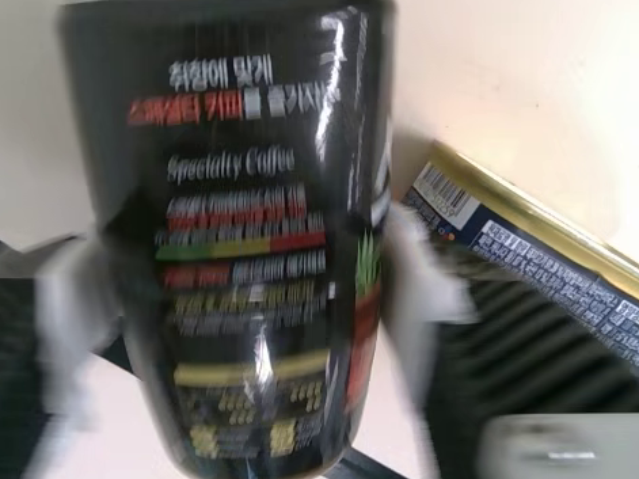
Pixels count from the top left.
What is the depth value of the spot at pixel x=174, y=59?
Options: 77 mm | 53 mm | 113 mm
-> 77 mm
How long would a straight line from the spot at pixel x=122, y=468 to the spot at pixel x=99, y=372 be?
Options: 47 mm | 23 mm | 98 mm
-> 47 mm
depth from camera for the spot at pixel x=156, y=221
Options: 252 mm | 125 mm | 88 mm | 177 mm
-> 88 mm
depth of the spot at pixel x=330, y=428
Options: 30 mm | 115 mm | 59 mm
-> 115 mm
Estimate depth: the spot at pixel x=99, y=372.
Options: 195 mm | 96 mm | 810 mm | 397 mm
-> 195 mm
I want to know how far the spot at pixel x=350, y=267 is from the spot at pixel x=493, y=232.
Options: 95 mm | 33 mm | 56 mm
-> 56 mm
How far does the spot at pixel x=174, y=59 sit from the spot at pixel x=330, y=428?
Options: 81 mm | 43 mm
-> 81 mm
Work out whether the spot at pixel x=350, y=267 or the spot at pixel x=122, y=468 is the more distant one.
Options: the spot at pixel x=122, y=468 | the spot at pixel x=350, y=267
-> the spot at pixel x=122, y=468
